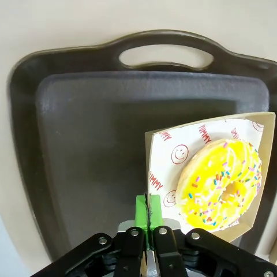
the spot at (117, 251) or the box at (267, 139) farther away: box at (267, 139)
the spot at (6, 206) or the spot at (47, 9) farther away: spot at (6, 206)
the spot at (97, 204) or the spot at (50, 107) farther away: spot at (97, 204)
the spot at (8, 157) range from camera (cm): 20
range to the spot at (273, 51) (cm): 20
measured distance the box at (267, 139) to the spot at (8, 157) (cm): 27
